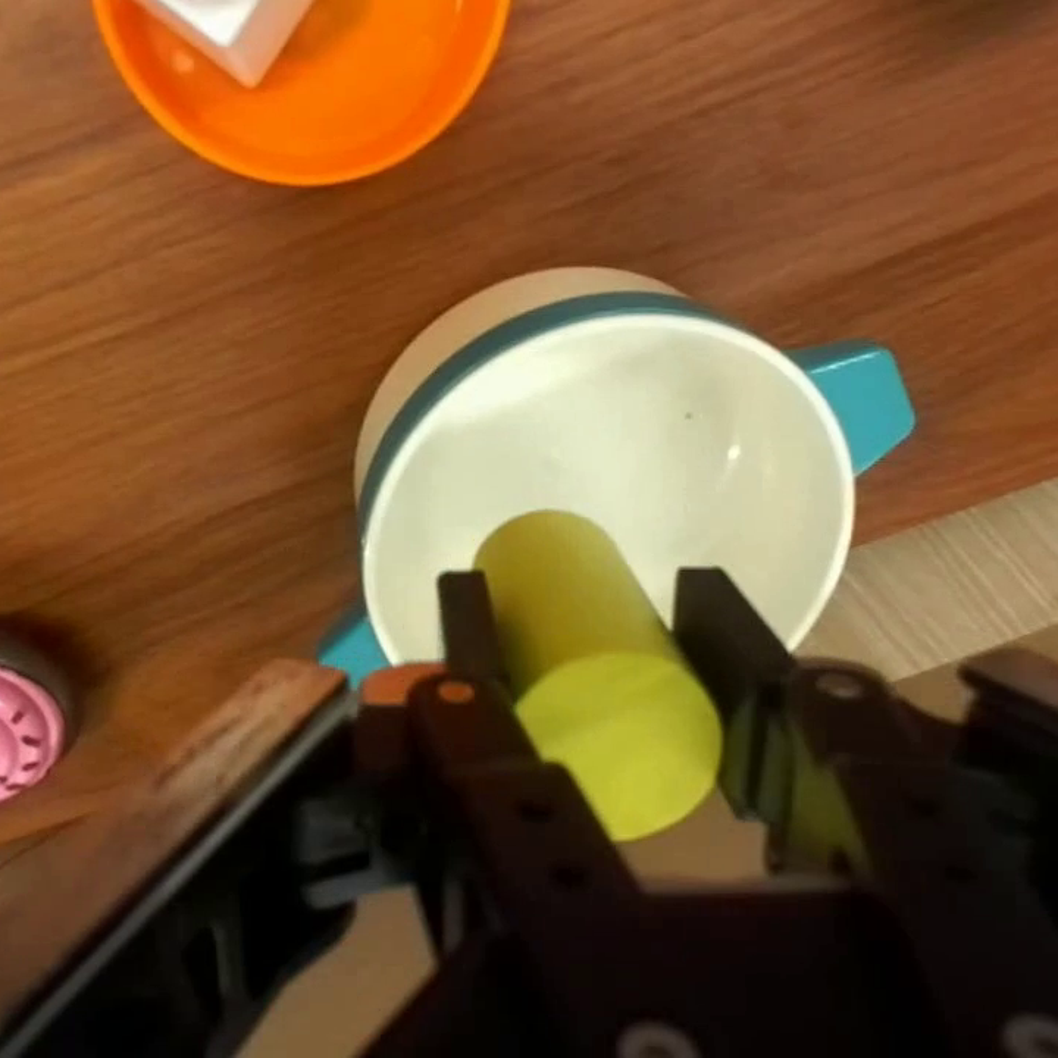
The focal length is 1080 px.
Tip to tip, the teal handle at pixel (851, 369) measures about 32 mm.
